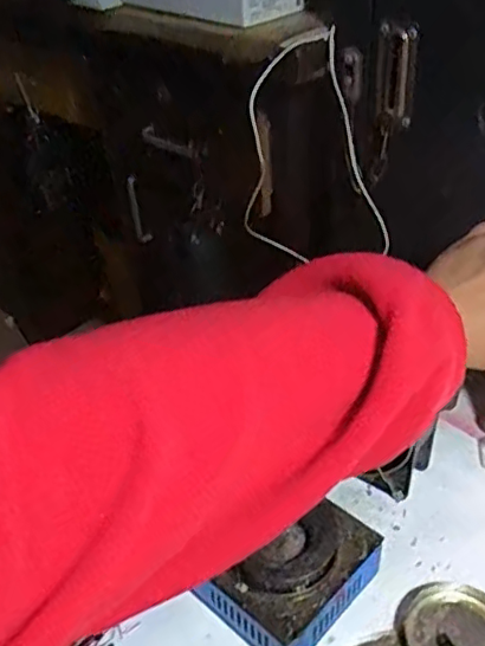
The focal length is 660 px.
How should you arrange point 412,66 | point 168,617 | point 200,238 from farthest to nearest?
1. point 200,238
2. point 412,66
3. point 168,617

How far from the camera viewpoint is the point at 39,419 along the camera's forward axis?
23.8cm

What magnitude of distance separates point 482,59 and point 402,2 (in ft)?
0.252

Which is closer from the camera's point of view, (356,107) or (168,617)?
(168,617)

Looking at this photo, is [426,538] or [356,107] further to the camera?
[356,107]

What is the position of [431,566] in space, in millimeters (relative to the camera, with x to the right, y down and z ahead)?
(128, 165, 447)

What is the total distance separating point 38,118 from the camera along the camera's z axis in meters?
1.045

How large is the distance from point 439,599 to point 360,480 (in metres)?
0.106

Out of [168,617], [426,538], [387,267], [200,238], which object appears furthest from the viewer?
[200,238]

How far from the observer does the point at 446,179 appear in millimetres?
547

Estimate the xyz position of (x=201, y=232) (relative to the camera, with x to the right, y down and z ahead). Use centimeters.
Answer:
(-4.8, -10.6, 77.9)

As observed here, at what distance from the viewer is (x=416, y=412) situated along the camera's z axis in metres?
0.316

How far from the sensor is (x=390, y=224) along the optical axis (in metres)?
0.595

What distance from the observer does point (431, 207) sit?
0.564m

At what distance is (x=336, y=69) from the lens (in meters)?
0.563

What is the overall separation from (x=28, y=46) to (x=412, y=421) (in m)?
0.891

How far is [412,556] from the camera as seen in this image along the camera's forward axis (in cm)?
45.2

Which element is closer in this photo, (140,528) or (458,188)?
(140,528)

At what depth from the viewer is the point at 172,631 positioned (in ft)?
1.331

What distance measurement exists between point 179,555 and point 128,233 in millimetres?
763

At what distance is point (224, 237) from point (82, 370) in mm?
539

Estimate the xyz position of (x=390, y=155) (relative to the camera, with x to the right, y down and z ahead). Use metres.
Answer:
(0.129, -0.145, 0.572)

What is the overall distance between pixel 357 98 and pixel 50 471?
1.461ft
